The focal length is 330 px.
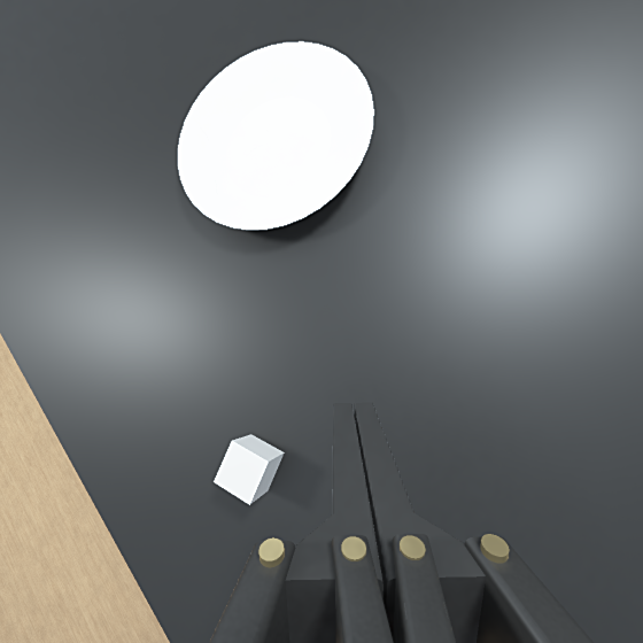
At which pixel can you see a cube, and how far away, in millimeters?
[248,467], 242 millimeters

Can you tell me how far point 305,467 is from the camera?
264mm

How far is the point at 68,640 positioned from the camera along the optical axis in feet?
3.992

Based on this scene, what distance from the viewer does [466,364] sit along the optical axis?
0.816 feet

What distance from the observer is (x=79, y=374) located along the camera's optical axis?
0.334m

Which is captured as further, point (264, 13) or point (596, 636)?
point (264, 13)

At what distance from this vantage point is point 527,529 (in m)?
0.221

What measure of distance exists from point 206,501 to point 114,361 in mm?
163

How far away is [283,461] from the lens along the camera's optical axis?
0.883 feet

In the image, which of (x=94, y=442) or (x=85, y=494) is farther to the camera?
(x=85, y=494)

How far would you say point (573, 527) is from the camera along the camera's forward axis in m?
0.216

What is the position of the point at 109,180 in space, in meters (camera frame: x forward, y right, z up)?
(0.373, -0.238, 0.158)

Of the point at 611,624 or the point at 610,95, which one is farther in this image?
the point at 610,95

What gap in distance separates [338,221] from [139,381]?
240mm

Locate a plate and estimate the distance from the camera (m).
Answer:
(276,136), 0.324 m

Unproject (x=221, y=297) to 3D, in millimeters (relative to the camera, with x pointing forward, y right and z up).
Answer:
(311, -94, 22)

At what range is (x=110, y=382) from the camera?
0.324 metres

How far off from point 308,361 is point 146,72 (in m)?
0.396

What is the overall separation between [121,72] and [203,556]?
0.530 meters
